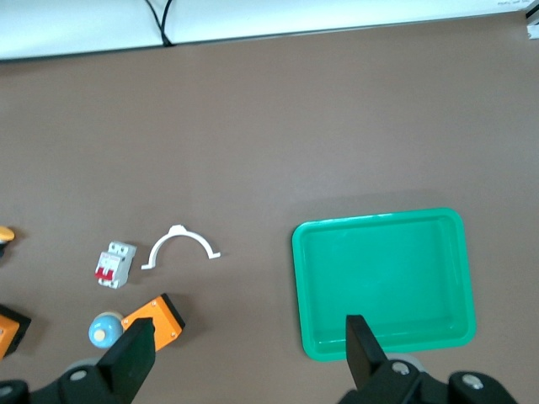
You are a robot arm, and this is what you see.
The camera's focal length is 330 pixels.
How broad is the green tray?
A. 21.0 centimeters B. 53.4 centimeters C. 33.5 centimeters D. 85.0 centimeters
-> C
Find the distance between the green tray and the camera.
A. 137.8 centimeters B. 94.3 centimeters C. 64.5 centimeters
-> C
